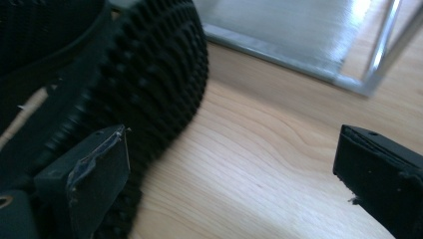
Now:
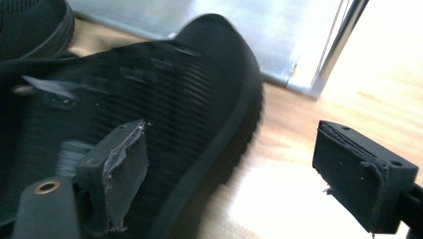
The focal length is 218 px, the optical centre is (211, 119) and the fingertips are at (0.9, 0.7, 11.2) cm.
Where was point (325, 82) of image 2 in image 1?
[381, 79]
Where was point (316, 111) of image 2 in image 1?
[368, 110]
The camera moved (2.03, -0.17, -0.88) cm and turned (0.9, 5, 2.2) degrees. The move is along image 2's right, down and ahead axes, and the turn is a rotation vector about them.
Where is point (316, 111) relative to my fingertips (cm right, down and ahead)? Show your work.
Same point in image 1: (368, 110)
Lens distortion: small
Without the rotation = (368, 110) rotated by (-0.9, -5, -2.2) degrees = (340, 109)
Shift in x = 340 − 316 = 24 px
Pixels from centre = 340 − 211 = 129 px
Depth = (focal length × move right − pixels from centre × move ahead) ÷ shift = (218 × 2.03 − 129 × (-0.88)) ÷ 24 = (442.54 − (-113.52)) ÷ 24 = 556.06 ÷ 24 = 23.2 cm
Right of the camera = (x − centre x) × depth ÷ focal length = (316 − 211) × 23.2 ÷ 218 = 11.2 cm
Down from the camera = (y − centre y) × depth ÷ focal length = (111 − 119) × 23.2 ÷ 218 = -0.9 cm
From the fingertips = (right, down, depth) − fingertips = (11.2, -0.9, 23.2) − (0.9, 0.7, 11.2) = (10.3, -1.6, 12.0) cm
Between the fingers? no
